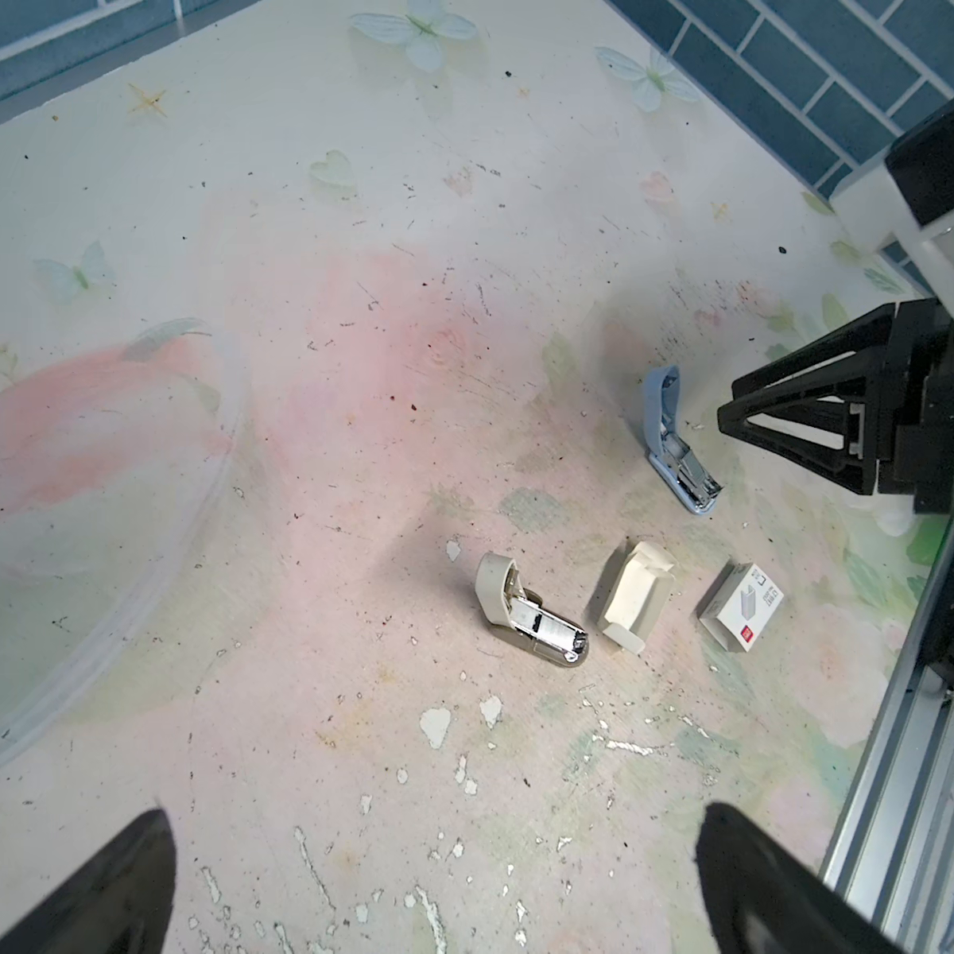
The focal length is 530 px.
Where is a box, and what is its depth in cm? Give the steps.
Position in the image: (736, 618)
Opposite edges: (719, 642), (766, 576)
Span in pixels = √((766 - 719)² + (642 - 576)²) = 81 px
Real span ≈ 5.7 cm
Depth = focal length × real span / span in pixels = 530 × 5.7 / 81 = 37.3 cm
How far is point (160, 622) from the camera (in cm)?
29.5
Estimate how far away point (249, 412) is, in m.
0.34
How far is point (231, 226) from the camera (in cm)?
37.6
